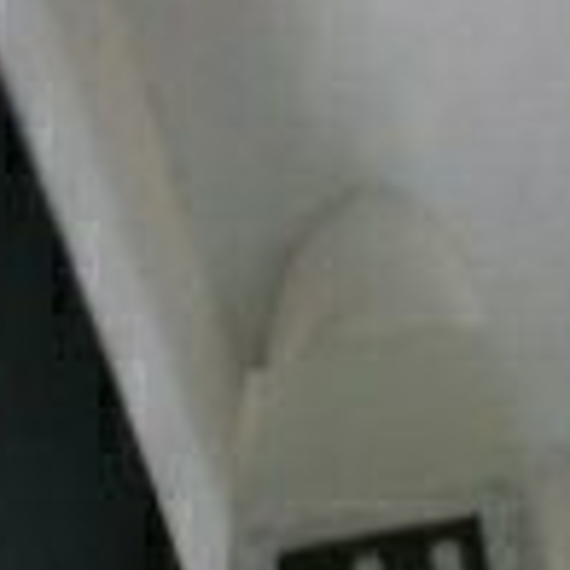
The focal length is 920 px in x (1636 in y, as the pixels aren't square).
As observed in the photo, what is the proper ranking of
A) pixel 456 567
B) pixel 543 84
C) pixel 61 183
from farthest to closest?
pixel 543 84 → pixel 61 183 → pixel 456 567

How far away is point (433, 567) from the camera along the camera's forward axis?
8.4 cm

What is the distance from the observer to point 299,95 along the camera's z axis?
13.2 centimetres

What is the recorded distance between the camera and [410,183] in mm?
134

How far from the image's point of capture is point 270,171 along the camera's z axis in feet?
0.44

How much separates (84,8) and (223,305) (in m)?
0.03

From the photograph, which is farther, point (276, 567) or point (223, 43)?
point (223, 43)

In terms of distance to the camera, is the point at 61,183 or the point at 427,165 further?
the point at 427,165

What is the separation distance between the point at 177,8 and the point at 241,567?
5.5 centimetres

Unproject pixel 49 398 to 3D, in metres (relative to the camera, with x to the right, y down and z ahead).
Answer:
(-0.036, 0.010, 0.146)

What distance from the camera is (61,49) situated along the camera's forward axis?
4.16 inches

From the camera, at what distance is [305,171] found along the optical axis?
0.439 ft

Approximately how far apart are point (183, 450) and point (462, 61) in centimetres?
5.0

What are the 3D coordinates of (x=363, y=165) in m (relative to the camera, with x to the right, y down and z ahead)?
(0.011, -0.010, 0.133)

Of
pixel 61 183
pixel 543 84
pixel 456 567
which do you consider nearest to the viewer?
pixel 456 567

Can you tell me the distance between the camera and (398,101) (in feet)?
0.43

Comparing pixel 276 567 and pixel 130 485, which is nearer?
pixel 276 567

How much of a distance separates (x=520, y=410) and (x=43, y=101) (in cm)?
7.5

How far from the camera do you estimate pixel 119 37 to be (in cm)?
12.8

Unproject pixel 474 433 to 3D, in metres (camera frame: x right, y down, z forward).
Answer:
(0.020, 0.009, 0.095)

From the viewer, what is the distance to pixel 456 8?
12.8cm

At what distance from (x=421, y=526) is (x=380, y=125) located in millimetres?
51
